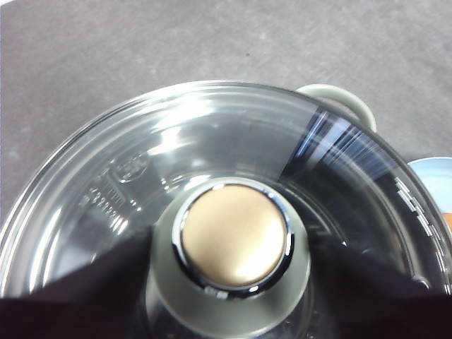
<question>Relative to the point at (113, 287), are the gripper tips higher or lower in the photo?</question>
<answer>higher</answer>
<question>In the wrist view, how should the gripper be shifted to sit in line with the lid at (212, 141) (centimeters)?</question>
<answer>left: 1.2 cm, up: 1.3 cm</answer>
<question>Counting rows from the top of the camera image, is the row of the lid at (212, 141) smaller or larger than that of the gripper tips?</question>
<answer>smaller</answer>
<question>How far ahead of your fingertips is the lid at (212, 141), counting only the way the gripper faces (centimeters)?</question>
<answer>9.6 cm</answer>
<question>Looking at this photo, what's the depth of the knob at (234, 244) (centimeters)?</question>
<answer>12.0 cm</answer>
